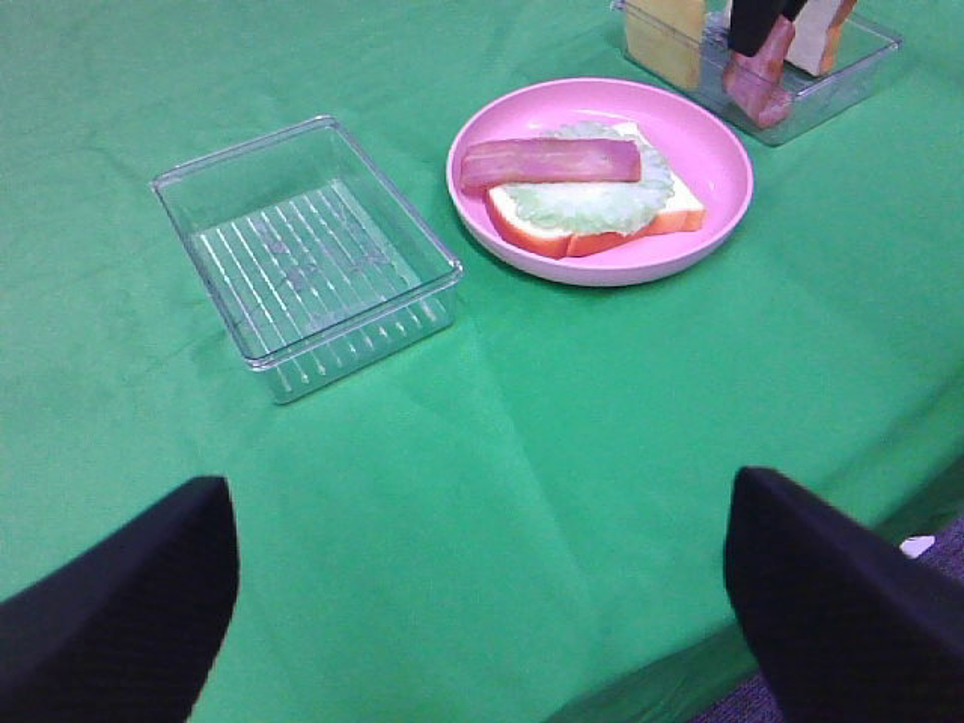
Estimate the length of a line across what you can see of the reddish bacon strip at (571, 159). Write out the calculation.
Physical span ≈ 12.5 cm
Opposite edges: (461, 167), (639, 155)
Span in the image = √((639 − 461)² + (167 − 155)²) = 178 px
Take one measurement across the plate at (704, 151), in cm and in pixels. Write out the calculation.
Physical span ≈ 20.7 cm
Opposite edges: (448, 181), (752, 181)
Span in the image = 752 − 448 = 304 px
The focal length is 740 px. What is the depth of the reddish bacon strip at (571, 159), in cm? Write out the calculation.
Depth = focal length × physical span / span in the image = 740 × 12.5 / 178 = 52.0 cm
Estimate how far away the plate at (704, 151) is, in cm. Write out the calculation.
Depth = focal length × physical span / span in the image = 740 × 20.7 / 304 = 50.4 cm
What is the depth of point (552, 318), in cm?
47.0
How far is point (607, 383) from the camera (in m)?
0.437
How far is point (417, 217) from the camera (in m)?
0.455
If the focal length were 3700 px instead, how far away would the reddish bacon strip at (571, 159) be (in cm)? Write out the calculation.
Depth = focal length × physical span / span in the image = 3700 × 12.5 / 178 = 259.8 cm
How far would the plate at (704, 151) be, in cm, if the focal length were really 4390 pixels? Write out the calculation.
Depth = focal length × physical span / span in the image = 4390 × 20.7 / 304 = 298.9 cm
